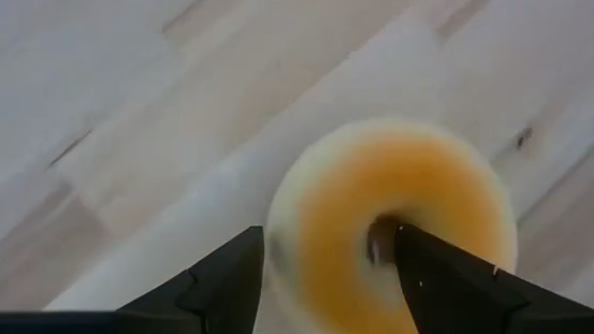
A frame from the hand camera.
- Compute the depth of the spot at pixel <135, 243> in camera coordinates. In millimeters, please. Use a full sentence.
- The depth of the spot at pixel <135, 243> is 128mm.
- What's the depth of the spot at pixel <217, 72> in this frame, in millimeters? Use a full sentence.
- The camera sees the spot at pixel <217, 72> at a depth of 138mm.
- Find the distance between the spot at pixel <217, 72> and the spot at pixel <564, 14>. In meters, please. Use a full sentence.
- The actual distance between the spot at pixel <217, 72> and the spot at pixel <564, 14> is close to 0.155m.
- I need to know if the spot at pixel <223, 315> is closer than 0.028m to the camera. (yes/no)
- No.
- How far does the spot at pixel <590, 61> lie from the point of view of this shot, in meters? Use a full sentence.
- Along the camera's viewing axis, the spot at pixel <590, 61> is 0.154m out.
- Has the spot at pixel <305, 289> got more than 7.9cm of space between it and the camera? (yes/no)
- Yes.
